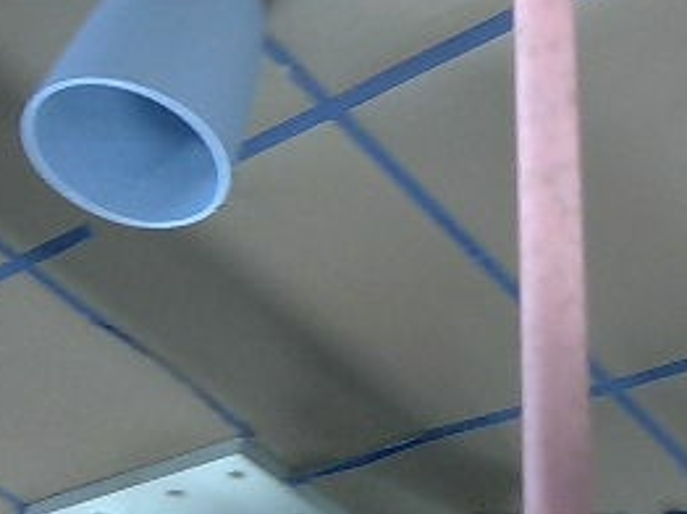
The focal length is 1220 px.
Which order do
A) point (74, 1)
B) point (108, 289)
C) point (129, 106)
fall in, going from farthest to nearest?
point (108, 289)
point (74, 1)
point (129, 106)

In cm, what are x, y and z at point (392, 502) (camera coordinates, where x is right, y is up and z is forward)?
(3.4, -16.5, 84.0)

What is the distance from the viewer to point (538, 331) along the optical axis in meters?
0.14

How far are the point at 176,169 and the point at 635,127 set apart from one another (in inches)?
8.03

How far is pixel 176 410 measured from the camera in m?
0.81

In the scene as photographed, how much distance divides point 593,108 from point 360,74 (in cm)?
10.7

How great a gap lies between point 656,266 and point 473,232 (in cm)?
9.4

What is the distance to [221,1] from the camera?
0.49 meters

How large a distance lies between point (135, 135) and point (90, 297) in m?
0.24

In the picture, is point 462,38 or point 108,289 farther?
point 108,289

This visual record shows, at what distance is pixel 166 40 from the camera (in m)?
0.46

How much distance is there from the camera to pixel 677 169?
1.818 feet

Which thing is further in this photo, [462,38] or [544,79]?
[462,38]

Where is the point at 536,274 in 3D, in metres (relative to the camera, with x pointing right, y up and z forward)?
(0.022, -0.002, 0.136)

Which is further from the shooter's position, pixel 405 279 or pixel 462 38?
pixel 405 279

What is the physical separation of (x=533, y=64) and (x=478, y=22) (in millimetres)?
386

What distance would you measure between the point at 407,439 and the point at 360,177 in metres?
0.24

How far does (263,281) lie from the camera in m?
0.69

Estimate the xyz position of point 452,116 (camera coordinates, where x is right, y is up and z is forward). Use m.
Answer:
(0.050, 0.065, 0.559)

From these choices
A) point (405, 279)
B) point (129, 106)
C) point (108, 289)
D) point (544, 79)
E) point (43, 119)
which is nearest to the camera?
point (544, 79)

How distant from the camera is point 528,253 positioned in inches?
5.42

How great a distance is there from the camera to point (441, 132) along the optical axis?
1.863ft

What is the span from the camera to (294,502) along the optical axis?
0.84 m
